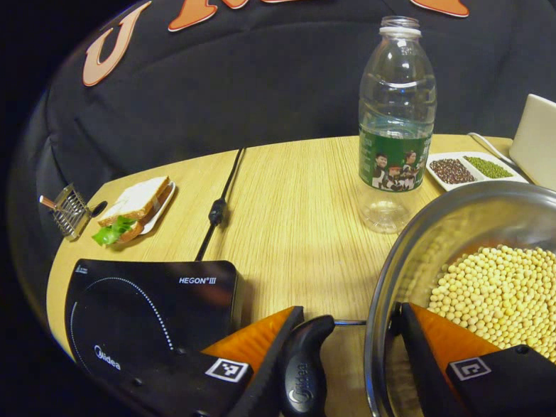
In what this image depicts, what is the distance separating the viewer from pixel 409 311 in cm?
10.4

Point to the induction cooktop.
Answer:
(140, 309)

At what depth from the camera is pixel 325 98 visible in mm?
369

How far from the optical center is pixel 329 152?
35.8 centimetres

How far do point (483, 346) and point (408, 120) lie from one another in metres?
0.17

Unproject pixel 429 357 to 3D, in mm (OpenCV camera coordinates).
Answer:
(57, 75, 60)

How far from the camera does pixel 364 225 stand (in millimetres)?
223

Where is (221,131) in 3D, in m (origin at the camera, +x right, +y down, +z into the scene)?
(-0.126, -0.177, 0.441)

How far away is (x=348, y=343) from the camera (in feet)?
0.45

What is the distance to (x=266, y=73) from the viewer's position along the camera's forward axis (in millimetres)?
344

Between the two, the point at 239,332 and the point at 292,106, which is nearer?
the point at 239,332

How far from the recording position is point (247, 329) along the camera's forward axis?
0.11 m

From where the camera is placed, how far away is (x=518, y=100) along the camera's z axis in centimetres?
22.4

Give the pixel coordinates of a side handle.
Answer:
(307, 380)

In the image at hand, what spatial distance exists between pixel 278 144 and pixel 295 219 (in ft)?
0.76

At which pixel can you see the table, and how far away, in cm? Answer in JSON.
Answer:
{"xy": [296, 216], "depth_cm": 25.6}

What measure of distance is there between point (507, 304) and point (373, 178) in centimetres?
17.2

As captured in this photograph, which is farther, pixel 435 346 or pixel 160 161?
pixel 160 161

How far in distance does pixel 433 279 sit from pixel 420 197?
5.06 inches
